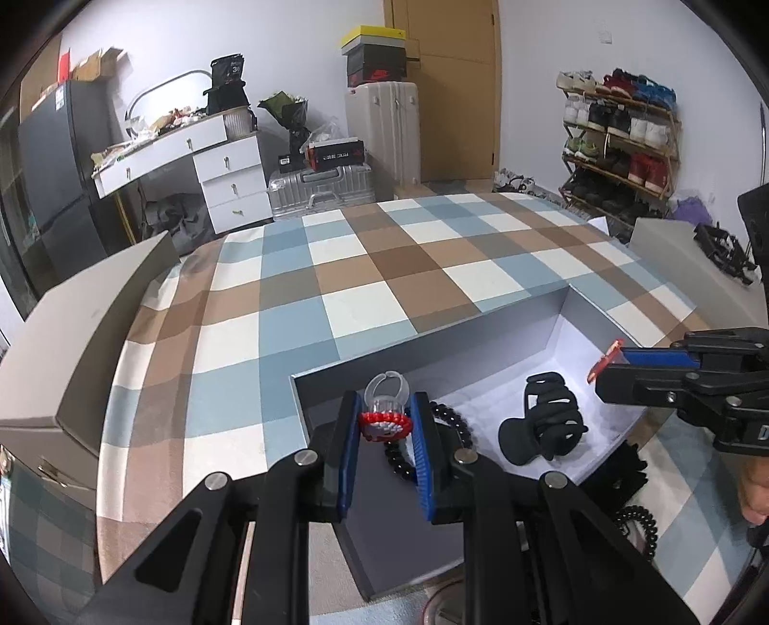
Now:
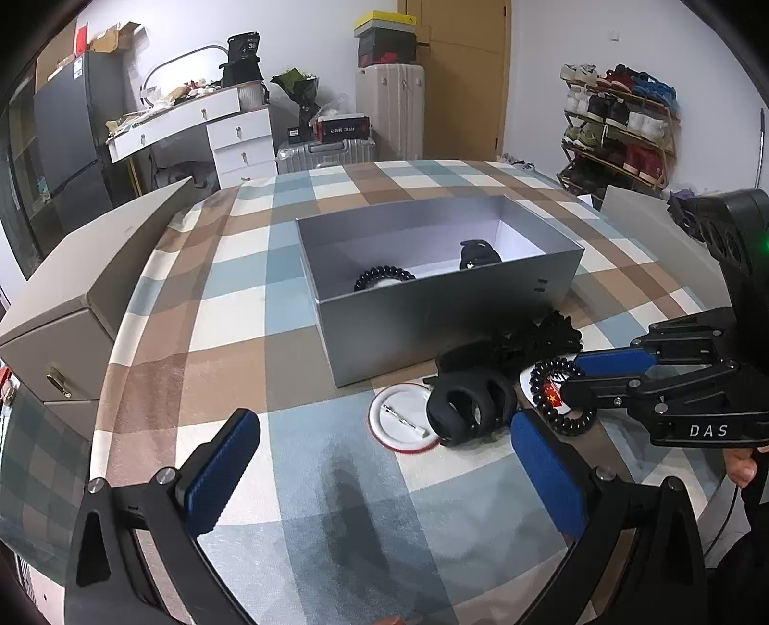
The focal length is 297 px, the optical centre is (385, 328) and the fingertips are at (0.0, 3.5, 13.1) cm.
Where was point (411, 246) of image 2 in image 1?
[451, 362]
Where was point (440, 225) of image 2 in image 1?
[491, 341]
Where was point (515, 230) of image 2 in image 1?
[575, 327]
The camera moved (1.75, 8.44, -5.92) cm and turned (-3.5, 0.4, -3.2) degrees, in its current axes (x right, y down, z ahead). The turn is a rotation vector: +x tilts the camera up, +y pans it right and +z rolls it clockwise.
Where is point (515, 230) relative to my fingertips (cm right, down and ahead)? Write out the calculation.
Same point in image 1: (575, 327)
Lens distortion: too large to triangulate
Depth ≈ 22.9 cm
Right of the camera ≈ 11.3 cm
Down from the camera ≈ -8.5 cm
Offset = (right, down, depth) − fingertips = (11.3, -8.5, 22.9) − (0.0, 3.5, 13.1) = (11.3, -12.0, 9.8) cm
Would closing now pinch that exact spot? no
